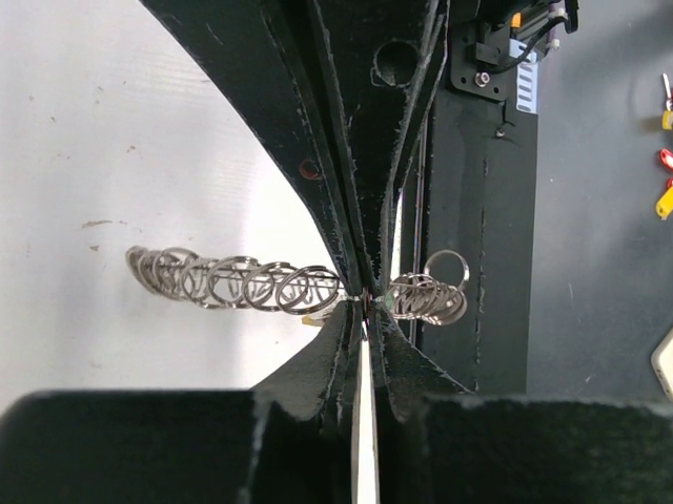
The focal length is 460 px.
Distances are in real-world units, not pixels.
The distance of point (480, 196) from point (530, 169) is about 3 in.
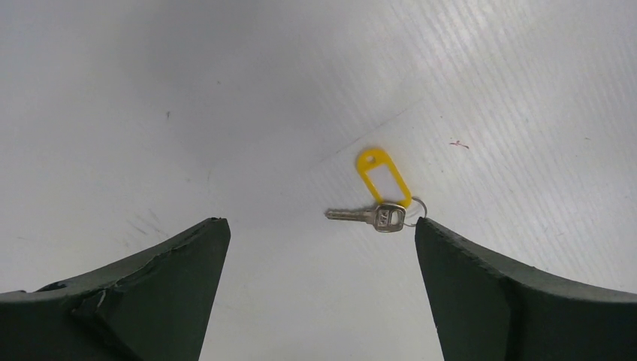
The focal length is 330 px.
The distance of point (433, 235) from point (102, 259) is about 11 in.
